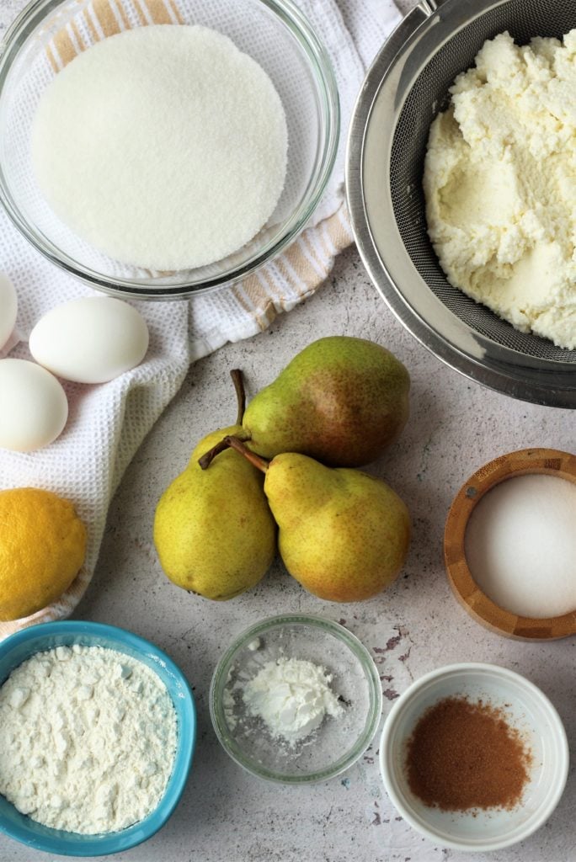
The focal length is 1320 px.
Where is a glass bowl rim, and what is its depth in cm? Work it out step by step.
Pixel: (339, 636)
Endpoints: (214, 729), (376, 667)
Apparent span = √((376 − 214)² + (729 − 667)²) = 173 px
Real span ≈ 8.5 cm
Depth = focal length × real span ÷ apparent span = 1320 × 8.5 ÷ 173 = 64.9 cm
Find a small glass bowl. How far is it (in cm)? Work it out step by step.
Pixel: (330, 732)
Endpoints: (236, 760), (360, 641)
Apparent span = √((360 − 236)² + (760 − 641)²) = 172 px
Real span ≈ 8.5 cm
Depth = focal length × real span ÷ apparent span = 1320 × 8.5 ÷ 172 = 65.2 cm
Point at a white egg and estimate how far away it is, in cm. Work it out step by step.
Pixel: (90, 338)
Endpoints: (29, 345), (147, 333)
Apparent span = √((147 − 29)² + (345 − 333)²) = 119 px
Real span ≈ 5.7 cm
Depth = focal length × real span ÷ apparent span = 1320 × 5.7 ÷ 119 = 63.2 cm
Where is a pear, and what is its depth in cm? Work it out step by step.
Pixel: (216, 524)
Endpoints: (212, 598), (235, 371)
Apparent span = √((235 − 212)² + (598 − 371)²) = 228 px
Real span ≈ 10.4 cm
Depth = focal length × real span ÷ apparent span = 1320 × 10.4 ÷ 228 = 60.2 cm
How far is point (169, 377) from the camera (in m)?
0.654
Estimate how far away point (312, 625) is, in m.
0.656
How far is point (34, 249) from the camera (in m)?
0.656
